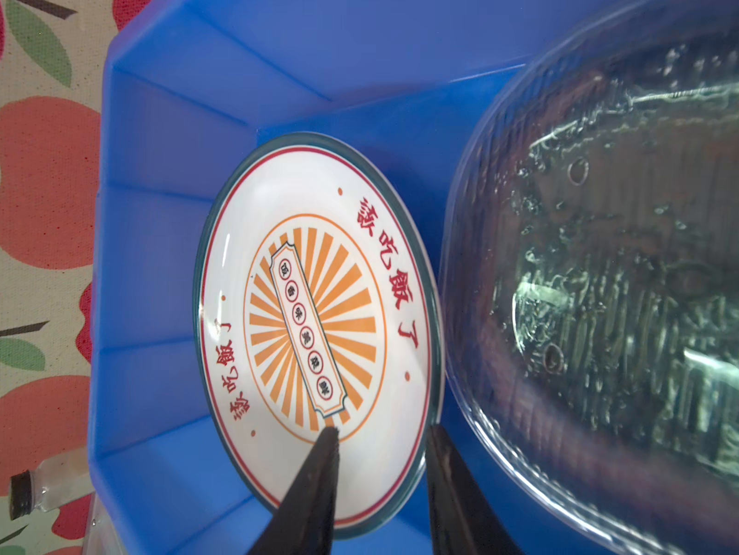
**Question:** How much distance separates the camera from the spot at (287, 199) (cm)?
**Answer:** Approximately 17.3 cm

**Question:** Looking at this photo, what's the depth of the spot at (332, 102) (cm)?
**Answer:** Approximately 18.4 cm

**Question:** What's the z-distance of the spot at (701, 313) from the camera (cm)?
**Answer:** Approximately 9.0 cm

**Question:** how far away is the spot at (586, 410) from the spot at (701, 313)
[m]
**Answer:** Approximately 0.044 m

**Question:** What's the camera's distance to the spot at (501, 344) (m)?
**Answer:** Approximately 0.118 m

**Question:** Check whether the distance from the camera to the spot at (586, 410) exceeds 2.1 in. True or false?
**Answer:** True

